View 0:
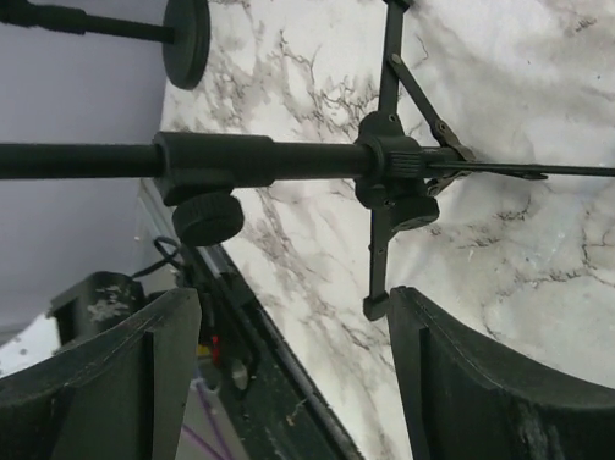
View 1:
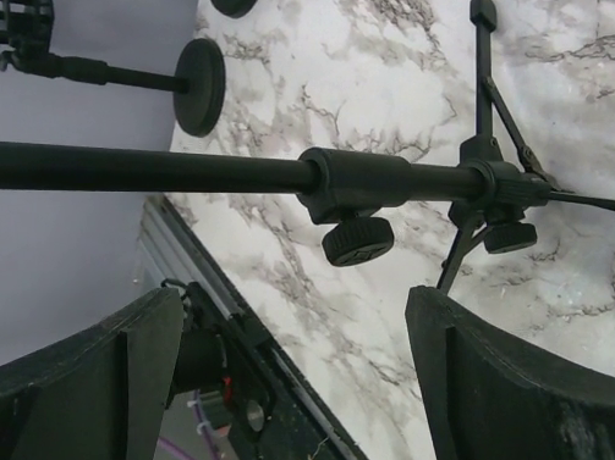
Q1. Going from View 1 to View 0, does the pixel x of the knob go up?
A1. no

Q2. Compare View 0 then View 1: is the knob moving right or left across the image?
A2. right

